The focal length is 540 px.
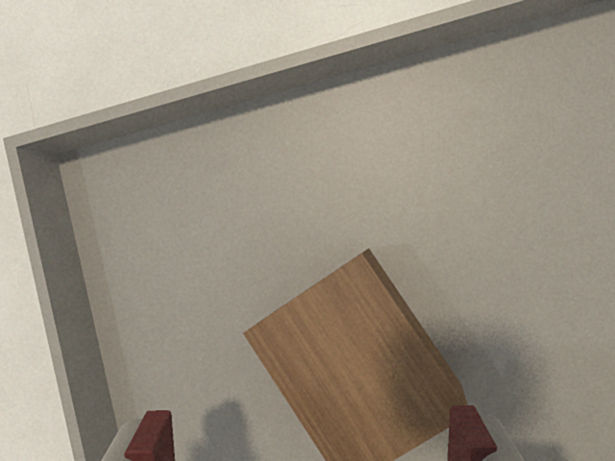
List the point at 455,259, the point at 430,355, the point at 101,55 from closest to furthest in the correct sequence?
the point at 430,355
the point at 455,259
the point at 101,55

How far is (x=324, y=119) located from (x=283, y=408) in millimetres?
108

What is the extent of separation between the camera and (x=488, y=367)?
0.615 ft

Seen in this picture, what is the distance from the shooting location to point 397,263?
7.58 inches

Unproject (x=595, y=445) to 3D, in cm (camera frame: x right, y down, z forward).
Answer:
(9.8, 7.3, 18.1)

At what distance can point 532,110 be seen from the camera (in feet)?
0.60

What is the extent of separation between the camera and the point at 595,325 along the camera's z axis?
7.11 inches

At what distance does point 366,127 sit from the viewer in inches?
7.61

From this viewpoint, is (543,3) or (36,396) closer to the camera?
(543,3)

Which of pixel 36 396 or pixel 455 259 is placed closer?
pixel 455 259

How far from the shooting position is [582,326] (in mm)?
181

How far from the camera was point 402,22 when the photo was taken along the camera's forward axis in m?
0.17

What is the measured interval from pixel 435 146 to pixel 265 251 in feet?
0.24

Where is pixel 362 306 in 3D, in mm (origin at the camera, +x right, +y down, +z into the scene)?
(17, 24, 165)

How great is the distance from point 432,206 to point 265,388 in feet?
0.30

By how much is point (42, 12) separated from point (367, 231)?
15.8 centimetres

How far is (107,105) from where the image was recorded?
0.707 feet
